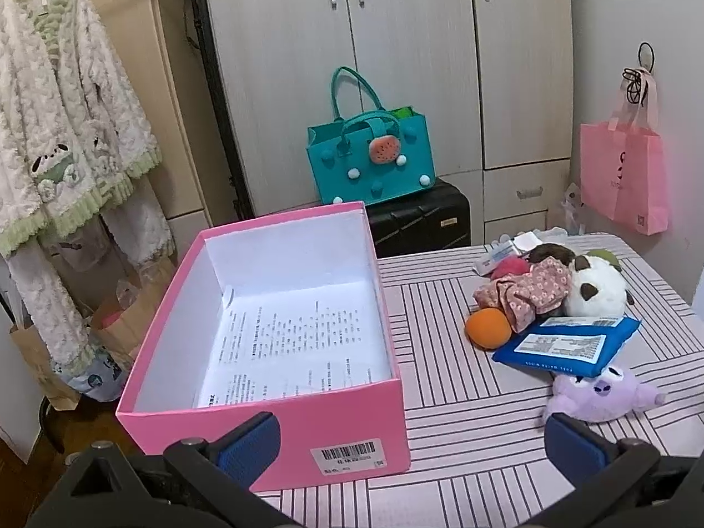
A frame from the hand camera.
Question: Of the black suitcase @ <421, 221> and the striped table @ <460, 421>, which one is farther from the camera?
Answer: The black suitcase

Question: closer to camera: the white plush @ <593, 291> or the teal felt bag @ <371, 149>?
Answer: The white plush

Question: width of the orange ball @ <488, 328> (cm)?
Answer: 4.4 cm

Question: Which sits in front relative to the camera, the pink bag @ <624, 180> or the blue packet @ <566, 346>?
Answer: The blue packet

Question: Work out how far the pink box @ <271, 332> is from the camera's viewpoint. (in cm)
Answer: 45.7 cm

